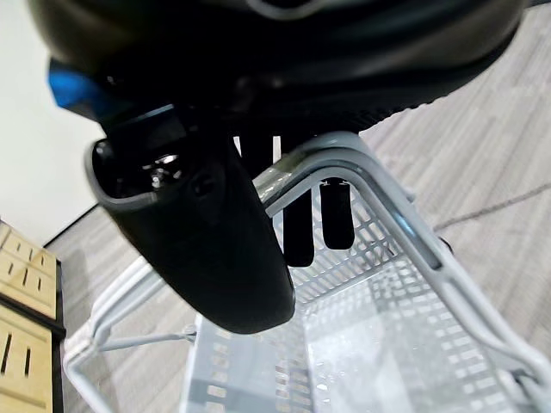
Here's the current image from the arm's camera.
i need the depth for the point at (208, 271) 67 millimetres.
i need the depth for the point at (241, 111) 62 millimetres.
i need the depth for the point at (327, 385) 335 millimetres.
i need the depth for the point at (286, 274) 82 millimetres.
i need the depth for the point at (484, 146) 945 millimetres.
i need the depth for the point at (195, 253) 63 millimetres.
